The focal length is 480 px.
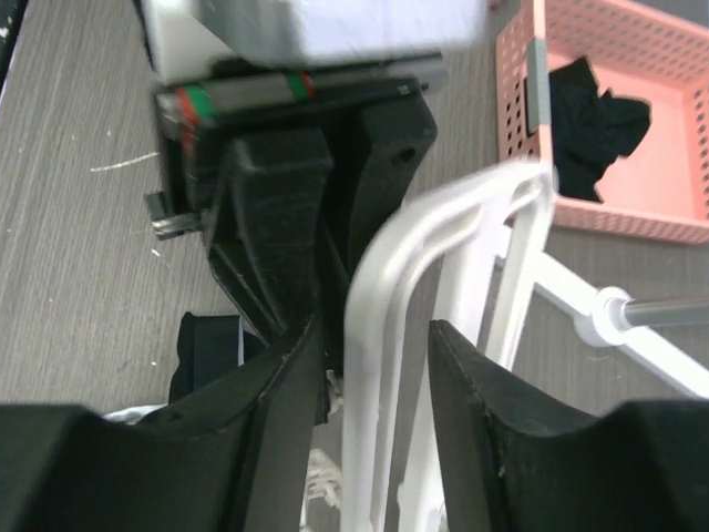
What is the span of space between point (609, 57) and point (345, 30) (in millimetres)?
546

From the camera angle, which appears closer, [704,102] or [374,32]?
[374,32]

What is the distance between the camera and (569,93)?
1.471ft

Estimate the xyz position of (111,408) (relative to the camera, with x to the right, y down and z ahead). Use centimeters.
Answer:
(-16.2, 9.5, 32.7)

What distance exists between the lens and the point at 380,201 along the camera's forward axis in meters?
0.139

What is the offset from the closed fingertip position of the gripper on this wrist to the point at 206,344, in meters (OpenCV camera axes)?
(-0.107, 0.034, 0.186)

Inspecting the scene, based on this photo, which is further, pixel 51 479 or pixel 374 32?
pixel 374 32

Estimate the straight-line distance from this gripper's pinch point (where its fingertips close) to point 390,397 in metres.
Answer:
0.027

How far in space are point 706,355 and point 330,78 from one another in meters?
0.572

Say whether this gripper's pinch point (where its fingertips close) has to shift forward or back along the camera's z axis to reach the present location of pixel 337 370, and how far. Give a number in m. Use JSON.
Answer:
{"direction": "forward", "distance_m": 0.024}

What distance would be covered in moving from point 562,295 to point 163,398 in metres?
0.345

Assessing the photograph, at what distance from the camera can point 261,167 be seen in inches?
4.23

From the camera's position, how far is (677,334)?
0.495m

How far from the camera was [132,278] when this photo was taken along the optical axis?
345 millimetres

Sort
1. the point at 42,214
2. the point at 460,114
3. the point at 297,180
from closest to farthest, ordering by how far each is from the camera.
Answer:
the point at 297,180 → the point at 42,214 → the point at 460,114

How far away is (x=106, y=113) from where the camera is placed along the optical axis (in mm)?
358

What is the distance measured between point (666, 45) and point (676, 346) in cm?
31.7

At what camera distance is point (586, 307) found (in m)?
0.437

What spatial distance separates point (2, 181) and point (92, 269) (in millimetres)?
80

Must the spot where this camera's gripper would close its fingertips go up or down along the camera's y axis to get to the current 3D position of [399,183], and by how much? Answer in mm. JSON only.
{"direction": "up", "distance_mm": 43}

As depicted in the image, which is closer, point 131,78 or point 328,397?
point 328,397

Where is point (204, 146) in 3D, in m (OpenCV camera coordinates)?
(-0.034, -0.027, 0.112)

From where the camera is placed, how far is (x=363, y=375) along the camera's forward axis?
14.5 cm

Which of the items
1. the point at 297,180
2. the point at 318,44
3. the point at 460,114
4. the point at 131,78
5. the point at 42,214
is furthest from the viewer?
the point at 460,114

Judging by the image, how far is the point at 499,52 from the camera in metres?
0.470

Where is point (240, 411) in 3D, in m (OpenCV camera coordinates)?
(-0.018, 0.024, 0.078)

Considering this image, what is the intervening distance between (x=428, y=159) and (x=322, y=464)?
273 mm
